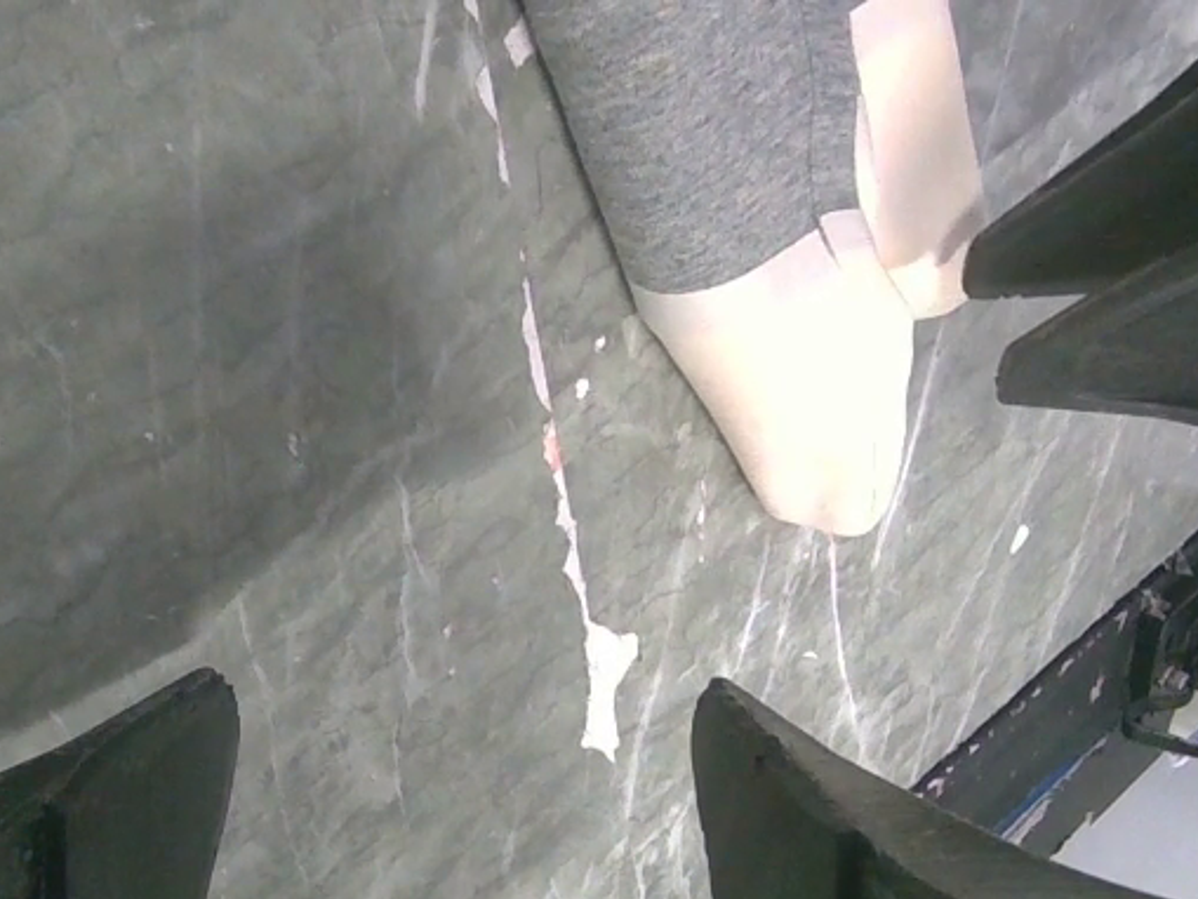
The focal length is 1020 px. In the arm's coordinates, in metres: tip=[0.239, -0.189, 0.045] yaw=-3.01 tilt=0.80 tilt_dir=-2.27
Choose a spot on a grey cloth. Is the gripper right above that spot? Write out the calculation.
Grey cloth: pixel (707, 83)
Spot straight below the gripper: (337, 606)
Gap right in the picture ≈ 0.058 m
Gap up in the picture ≈ 0.083 m
Picture right, in the arm's axes = (cos(yaw), sin(yaw)) = (cos(-3.01), sin(-3.01)) = (-0.991, -0.131)
Picture up, in the arm's axes = (-sin(yaw), cos(yaw)) = (0.131, -0.991)
Move = gap right × picture right + gap up × picture up = 0.058 × (-0.991, -0.131) + 0.083 × (0.131, -0.991) = (-0.047, -0.090) m
Goal = tip + move = (0.239, -0.189) + (-0.047, -0.090) = (0.192, -0.279) m
Distance to move = √((-0.047)² + (-0.090)²) = 0.102 m
Lined up (within 0.02 m)? 0.102 ≥ 0.02, so no
